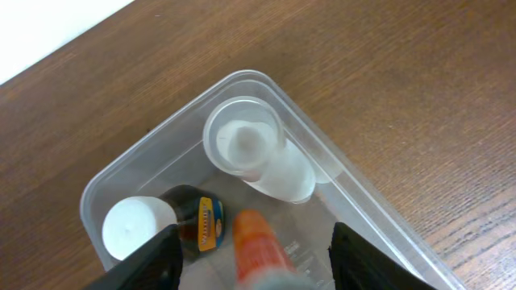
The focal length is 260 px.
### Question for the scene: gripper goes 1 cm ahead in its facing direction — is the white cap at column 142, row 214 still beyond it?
yes

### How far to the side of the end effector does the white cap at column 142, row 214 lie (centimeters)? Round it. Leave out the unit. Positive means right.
-5

